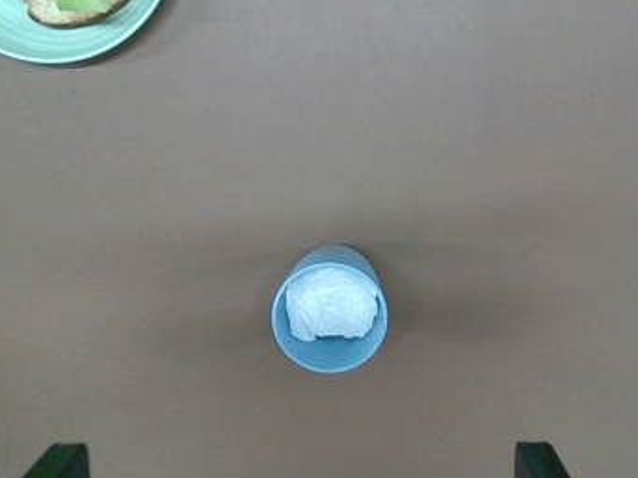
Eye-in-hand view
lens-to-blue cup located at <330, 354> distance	20.5 inches.
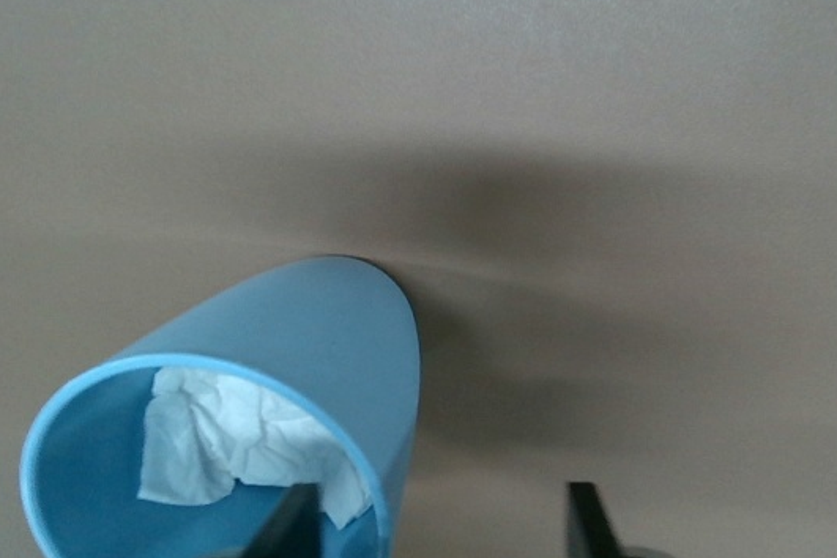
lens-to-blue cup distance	6.0 inches.
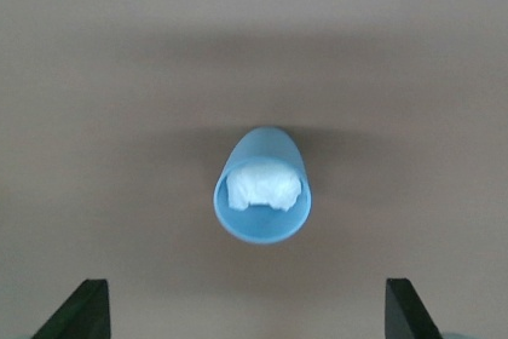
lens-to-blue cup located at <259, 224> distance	16.3 inches.
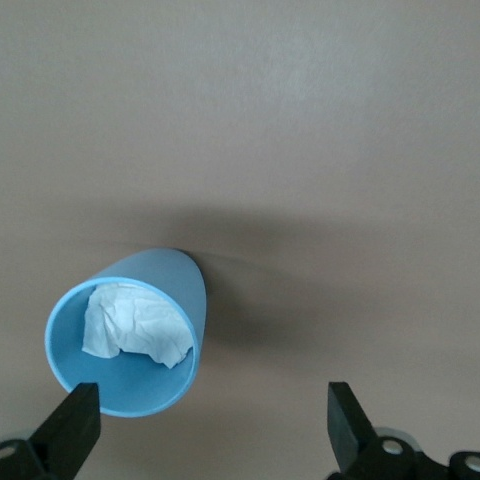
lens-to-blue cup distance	8.9 inches.
